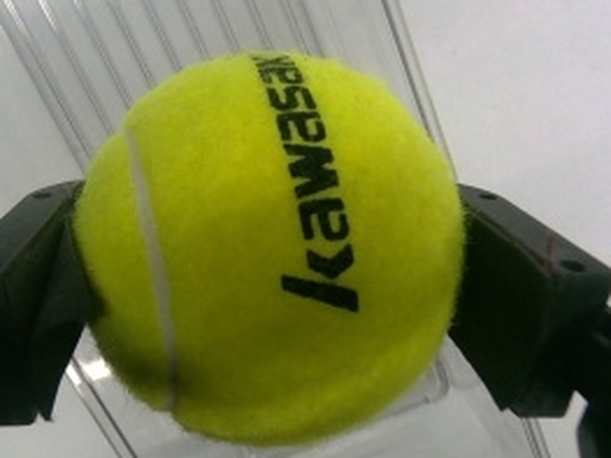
Operator: Which has more distance from the camera: the spot at 421,410 or the spot at 349,8?
Robot: spot at 421,410
Operator: Tell me the distance from the viewpoint to the spot at 479,8. Give it in cm. Just the number.
Robot: 18
Operator: is the spot at 463,66 further away than 30 cm from cam
Answer yes or no.
Robot: no
Operator: Nearer to camera: the spot at 84,96, or the spot at 593,94?
Robot: spot at 84,96
Operator: The spot at 421,410 and the spot at 593,94: distance in cm? Just the number.
Robot: 13
